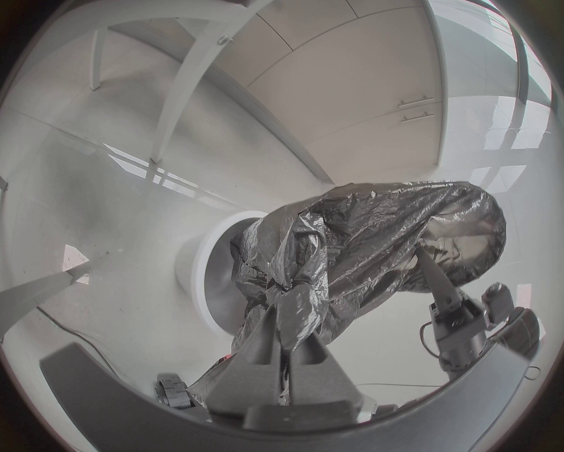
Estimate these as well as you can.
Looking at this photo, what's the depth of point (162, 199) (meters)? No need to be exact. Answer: 0.34
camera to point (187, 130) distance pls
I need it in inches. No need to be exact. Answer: 15
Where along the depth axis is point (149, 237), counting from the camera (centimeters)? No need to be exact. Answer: 30
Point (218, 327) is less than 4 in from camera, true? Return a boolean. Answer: False
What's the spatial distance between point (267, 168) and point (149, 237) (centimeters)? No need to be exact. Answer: 54
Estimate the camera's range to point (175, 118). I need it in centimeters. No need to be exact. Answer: 20
